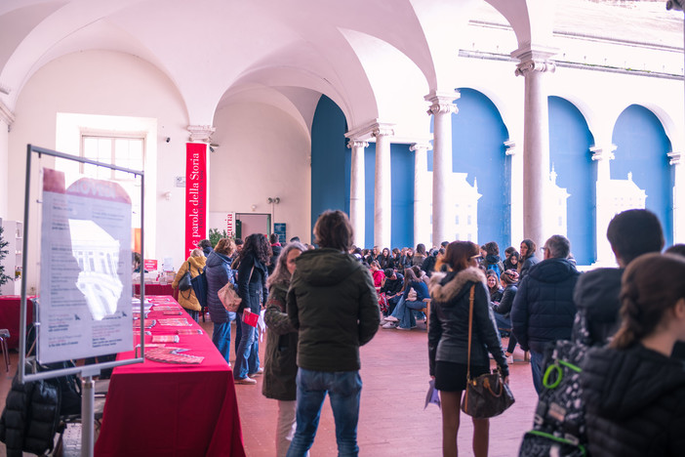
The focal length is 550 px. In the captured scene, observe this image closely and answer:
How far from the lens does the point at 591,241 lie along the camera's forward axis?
17797mm

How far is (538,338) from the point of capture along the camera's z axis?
3.61 metres

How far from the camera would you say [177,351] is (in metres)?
3.79

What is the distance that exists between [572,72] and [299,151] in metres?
10.0

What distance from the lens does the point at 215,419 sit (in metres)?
3.30

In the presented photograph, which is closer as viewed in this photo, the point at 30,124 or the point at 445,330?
the point at 445,330

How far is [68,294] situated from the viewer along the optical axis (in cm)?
229

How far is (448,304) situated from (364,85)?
1239cm

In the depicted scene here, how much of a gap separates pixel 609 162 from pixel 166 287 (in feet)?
47.1

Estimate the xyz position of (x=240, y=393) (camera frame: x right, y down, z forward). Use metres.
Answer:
(-1.00, 1.62, 5.41)

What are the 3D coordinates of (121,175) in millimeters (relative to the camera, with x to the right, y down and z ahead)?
(-5924, -1425, 14758)

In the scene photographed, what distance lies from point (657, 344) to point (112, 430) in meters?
2.79

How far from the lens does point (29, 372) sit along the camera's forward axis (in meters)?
3.21

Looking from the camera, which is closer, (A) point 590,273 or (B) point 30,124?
(A) point 590,273

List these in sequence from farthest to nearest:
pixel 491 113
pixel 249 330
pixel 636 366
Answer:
1. pixel 491 113
2. pixel 249 330
3. pixel 636 366

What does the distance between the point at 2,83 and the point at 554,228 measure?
15355 millimetres

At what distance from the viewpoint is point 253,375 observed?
20.2ft

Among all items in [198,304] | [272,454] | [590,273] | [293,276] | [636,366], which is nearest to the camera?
[636,366]

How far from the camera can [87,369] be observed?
2.38 m

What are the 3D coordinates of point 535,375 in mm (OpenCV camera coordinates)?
(1407, 1072, 4020)

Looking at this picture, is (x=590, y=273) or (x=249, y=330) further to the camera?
(x=249, y=330)

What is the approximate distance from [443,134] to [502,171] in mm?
5908

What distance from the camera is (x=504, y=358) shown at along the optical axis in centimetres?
316
